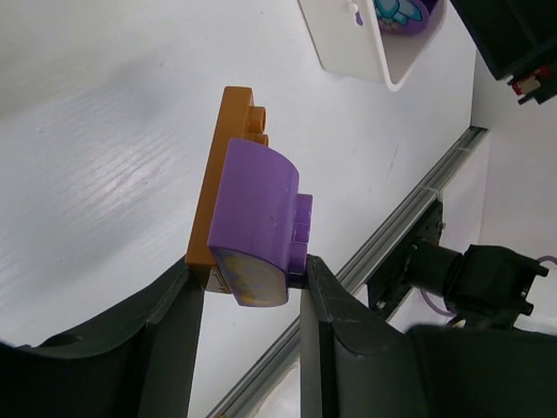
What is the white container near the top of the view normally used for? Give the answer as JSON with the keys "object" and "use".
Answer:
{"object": "white container", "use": "holding or storing small items"}
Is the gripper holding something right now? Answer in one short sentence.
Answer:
Yes, the gripper is holding toy bricks between its fingers.
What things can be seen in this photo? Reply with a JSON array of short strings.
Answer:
["black gripper fingers", "purple toy brick", "orange toy brick", "white tabletop", "white container with a purple object inside", "metal rail", "black mechanical parts"]
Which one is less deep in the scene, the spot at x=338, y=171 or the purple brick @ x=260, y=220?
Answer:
the purple brick @ x=260, y=220
